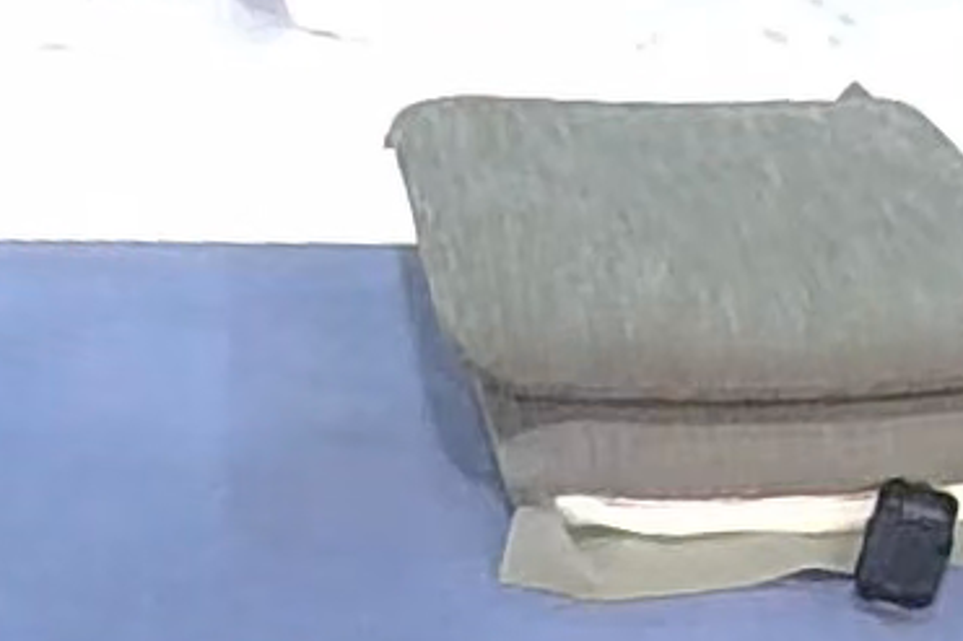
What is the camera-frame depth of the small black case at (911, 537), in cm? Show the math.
Edge pixels: (923, 482), (893, 607)
True size parallel to the image plane ≈ 8.2 cm
Size in pixels = sqrt((923 - 893)^2 + (607 - 482)^2) = 129 px
Focal length ≈ 1590 px
Distance = focal length * true size / size in pixels = 1590 * 8.2 / 129 = 101.1 cm
